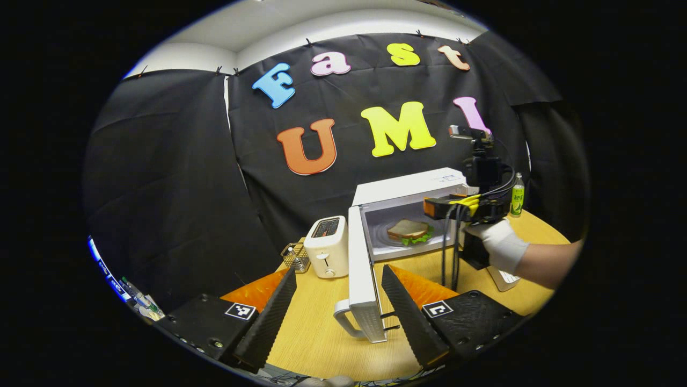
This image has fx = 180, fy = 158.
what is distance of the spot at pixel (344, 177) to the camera 847 mm.
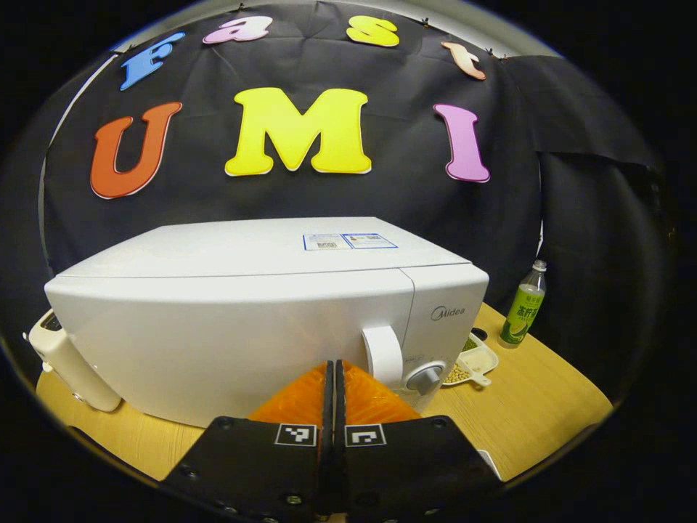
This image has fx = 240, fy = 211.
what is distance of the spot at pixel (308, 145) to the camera 493 mm.
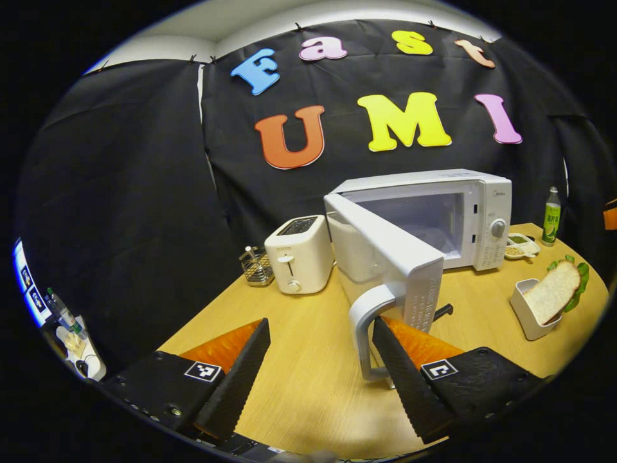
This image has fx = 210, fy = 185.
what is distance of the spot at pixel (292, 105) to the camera 717 mm.
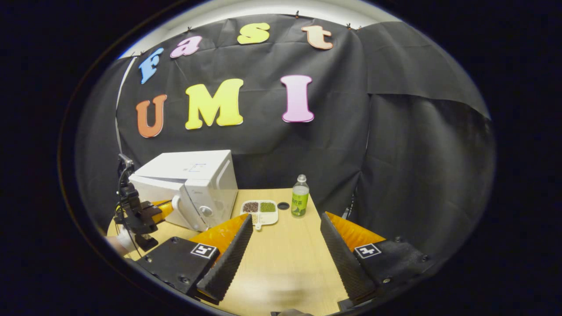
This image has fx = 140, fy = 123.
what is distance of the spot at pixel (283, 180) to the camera 820 mm.
